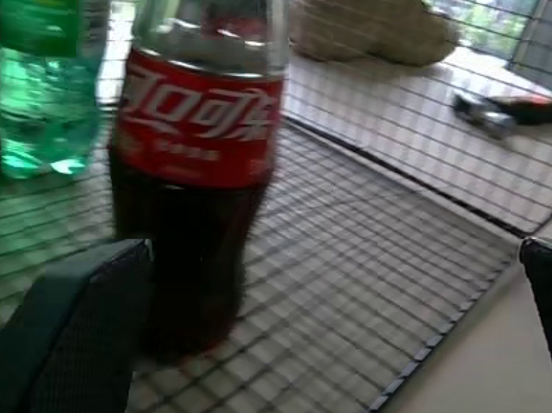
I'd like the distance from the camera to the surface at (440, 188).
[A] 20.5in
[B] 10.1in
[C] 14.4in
[C] 14.4in
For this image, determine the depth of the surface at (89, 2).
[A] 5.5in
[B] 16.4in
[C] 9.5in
[C] 9.5in
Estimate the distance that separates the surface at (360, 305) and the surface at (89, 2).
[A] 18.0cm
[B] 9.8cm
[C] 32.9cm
[A] 18.0cm
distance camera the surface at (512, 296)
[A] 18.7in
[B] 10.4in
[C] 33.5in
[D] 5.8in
[B] 10.4in
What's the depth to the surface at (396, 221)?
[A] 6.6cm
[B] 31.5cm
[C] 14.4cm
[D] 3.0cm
[B] 31.5cm
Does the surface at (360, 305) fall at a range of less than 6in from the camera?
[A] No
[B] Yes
[A] No
